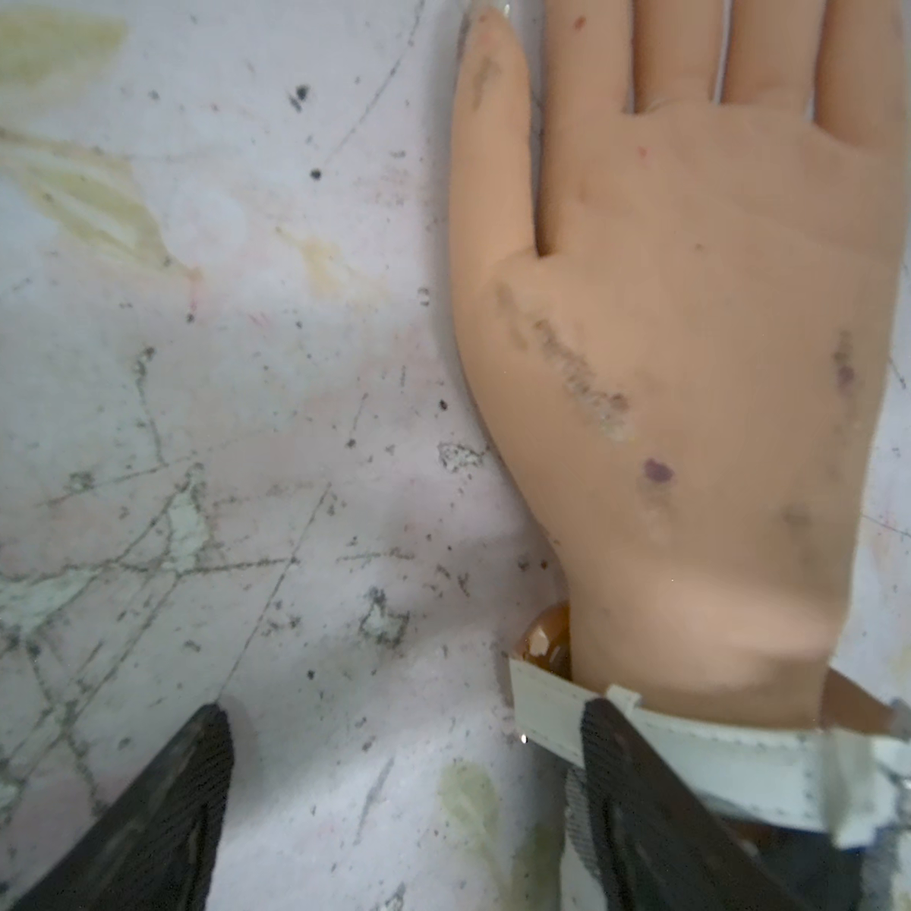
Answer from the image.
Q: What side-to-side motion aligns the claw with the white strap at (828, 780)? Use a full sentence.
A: The lateral move that lines the hand up with the white strap at (828, 780) is 69 millimeters to the right.
